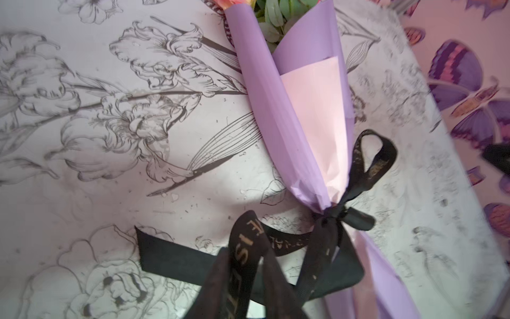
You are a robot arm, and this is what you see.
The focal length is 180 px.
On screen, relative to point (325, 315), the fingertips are higher.
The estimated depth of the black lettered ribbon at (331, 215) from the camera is 18.6 cm.
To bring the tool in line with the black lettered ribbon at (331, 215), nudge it right.
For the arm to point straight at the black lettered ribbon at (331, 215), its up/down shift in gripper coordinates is 4.8 cm down.
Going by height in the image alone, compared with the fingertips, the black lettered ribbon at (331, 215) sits higher.
